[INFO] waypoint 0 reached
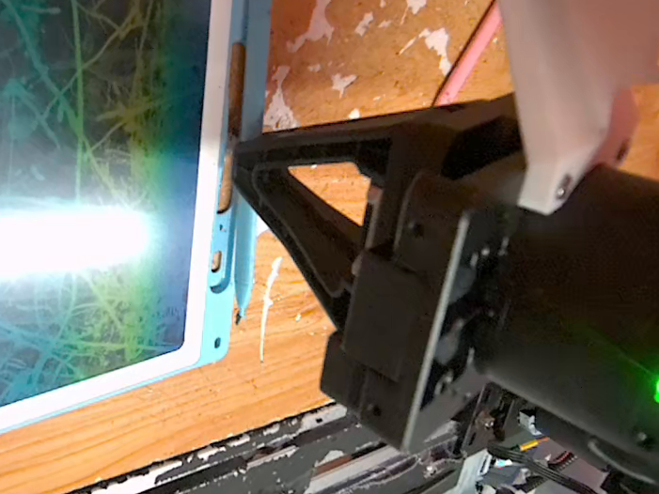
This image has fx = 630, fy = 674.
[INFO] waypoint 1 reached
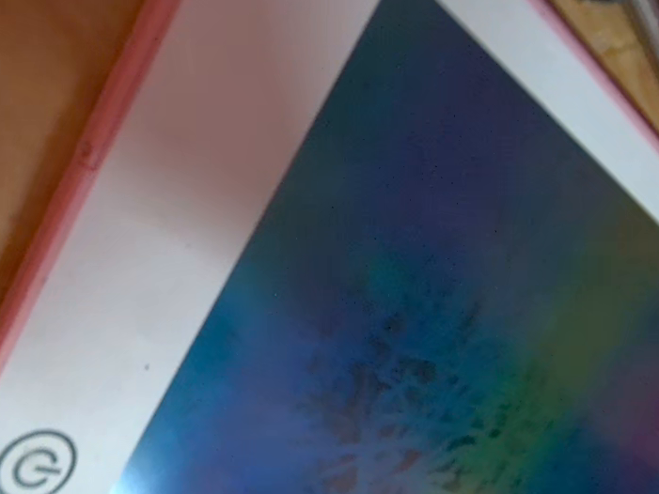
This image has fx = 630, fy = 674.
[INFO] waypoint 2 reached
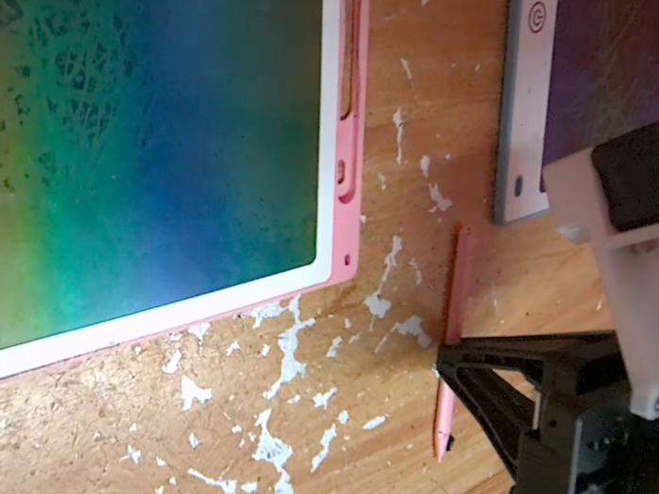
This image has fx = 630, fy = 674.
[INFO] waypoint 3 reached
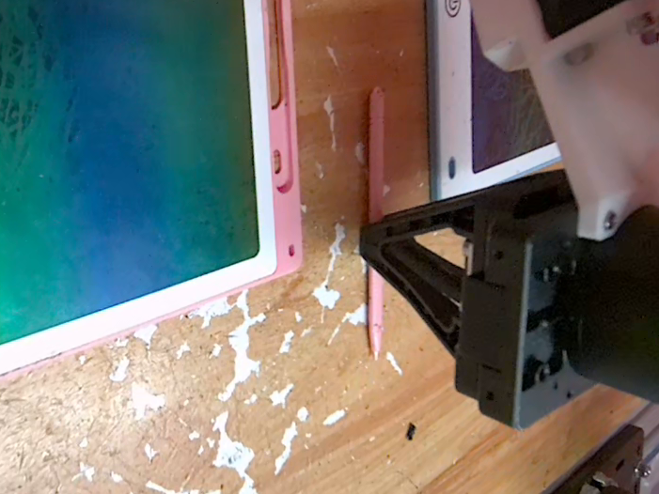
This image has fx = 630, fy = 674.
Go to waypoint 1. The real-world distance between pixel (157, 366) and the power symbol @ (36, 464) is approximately 2.3 cm.
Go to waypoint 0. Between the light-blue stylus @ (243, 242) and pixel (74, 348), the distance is 8.2 cm.
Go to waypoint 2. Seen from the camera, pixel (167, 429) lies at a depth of 23.6 cm.
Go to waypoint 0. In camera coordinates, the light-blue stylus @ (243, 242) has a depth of 26.4 cm.
